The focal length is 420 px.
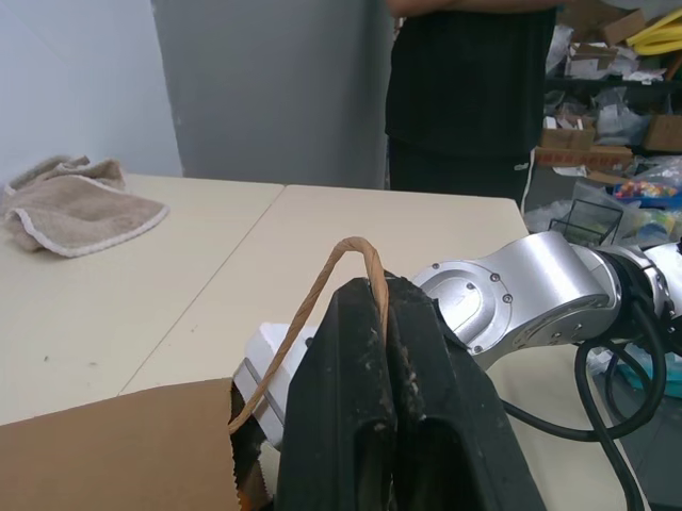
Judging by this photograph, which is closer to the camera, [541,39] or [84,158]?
[84,158]

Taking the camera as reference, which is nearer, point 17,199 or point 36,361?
point 36,361

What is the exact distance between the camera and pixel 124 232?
547 mm

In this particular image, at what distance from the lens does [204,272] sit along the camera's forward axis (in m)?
0.478

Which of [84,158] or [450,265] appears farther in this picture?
[84,158]

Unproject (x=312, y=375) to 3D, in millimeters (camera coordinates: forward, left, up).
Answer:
(64, 4, -18)

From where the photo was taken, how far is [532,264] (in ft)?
0.709

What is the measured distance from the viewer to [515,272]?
21.8 cm

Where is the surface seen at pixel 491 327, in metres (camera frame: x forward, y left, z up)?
(0.208, -0.075, -0.035)

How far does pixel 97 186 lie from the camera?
1.981ft

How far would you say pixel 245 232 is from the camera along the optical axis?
559mm

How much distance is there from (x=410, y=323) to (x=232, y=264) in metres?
0.443

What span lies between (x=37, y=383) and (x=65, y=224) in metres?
0.264

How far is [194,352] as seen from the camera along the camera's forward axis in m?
0.366

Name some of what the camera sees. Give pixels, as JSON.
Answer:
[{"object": "person", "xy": [469, 96]}]

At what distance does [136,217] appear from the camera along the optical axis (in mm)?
578

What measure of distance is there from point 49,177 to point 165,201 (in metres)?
0.173

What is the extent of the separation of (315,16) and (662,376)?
89.5cm
